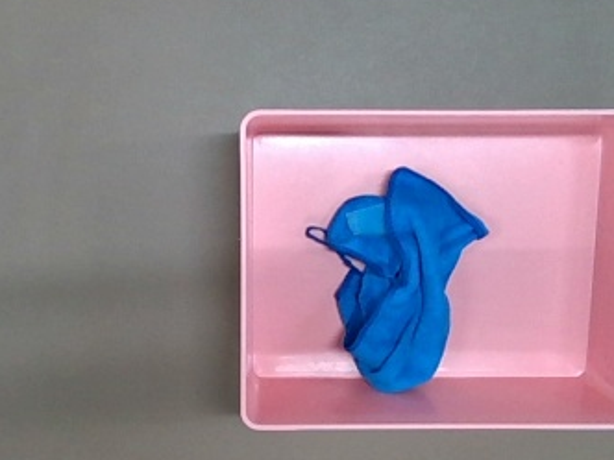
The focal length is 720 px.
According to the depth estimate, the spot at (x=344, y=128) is 603 mm from the camera.
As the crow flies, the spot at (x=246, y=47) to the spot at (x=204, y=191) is 125 mm.
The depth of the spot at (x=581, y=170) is 641 mm.
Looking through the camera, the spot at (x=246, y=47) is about 604 mm away.
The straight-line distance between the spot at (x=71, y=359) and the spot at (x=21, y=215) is 136 mm.
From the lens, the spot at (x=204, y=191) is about 615 mm away.
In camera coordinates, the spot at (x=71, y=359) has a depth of 621 mm.
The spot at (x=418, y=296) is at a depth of 617 mm.
